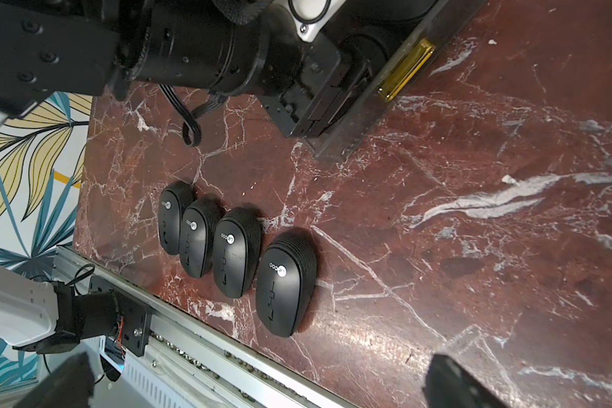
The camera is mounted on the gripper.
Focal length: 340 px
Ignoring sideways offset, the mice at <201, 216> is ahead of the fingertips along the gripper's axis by 300 mm.
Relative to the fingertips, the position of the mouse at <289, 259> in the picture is higher.
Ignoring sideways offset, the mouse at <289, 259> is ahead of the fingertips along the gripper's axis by 204 mm.
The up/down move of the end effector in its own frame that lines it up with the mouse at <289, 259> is 129 mm down.
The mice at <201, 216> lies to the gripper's left.
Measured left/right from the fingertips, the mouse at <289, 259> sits 31 mm to the right.
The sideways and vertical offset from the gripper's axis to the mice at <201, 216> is 70 mm to the left and 145 mm down.
